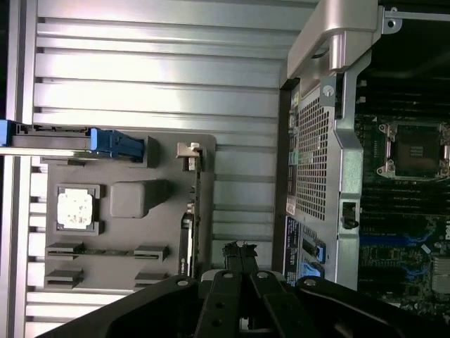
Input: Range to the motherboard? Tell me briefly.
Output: The camera is 35.4 cm from the motherboard.
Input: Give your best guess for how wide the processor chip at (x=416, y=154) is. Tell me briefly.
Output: Around 6.3 cm, I'd say.
